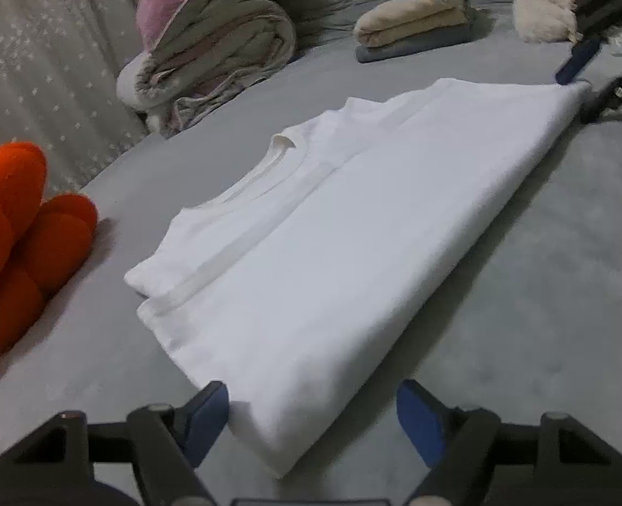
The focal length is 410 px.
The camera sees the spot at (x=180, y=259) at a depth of 30.7cm.
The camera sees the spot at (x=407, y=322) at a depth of 16.2cm.
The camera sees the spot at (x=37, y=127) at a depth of 193.6cm.
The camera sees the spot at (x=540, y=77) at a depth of 31.2cm.
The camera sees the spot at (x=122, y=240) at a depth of 48.6cm.
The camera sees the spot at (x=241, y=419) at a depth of 14.3cm.
